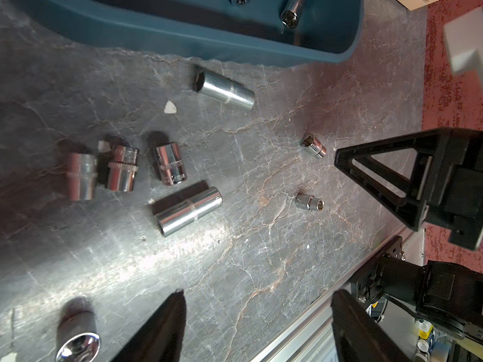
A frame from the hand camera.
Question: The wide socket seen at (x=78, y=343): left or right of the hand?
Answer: Left.

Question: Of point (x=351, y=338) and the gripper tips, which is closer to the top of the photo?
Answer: The gripper tips.

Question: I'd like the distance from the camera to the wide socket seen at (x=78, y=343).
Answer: 12.1 cm.

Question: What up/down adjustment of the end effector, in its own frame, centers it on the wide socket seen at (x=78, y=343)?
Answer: Down 4.3 cm.

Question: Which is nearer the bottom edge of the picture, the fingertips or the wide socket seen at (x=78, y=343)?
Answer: The wide socket seen at (x=78, y=343).

